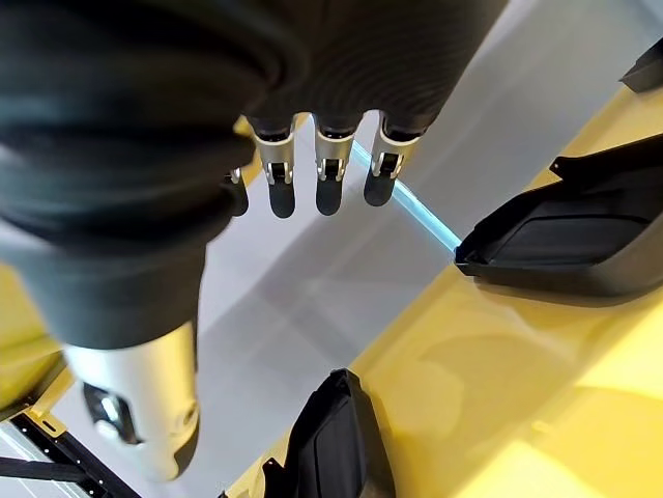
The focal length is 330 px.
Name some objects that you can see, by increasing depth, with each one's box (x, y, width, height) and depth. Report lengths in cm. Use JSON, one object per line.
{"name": "black plastic part", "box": [364, 170, 31, 36], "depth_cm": 17.0}
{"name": "black plastic part", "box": [223, 176, 26, 41], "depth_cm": 17.4}
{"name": "black plastic part", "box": [316, 178, 27, 38], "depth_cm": 18.0}
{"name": "black plastic part", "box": [268, 182, 27, 37], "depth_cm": 18.3}
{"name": "black plastic part", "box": [455, 135, 208, 165], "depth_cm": 22.8}
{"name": "black plastic part", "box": [263, 369, 133, 129], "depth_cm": 29.0}
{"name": "black plastic part", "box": [621, 38, 42, 55], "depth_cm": 32.7}
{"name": "black plastic part", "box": [9, 414, 131, 84], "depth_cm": 47.3}

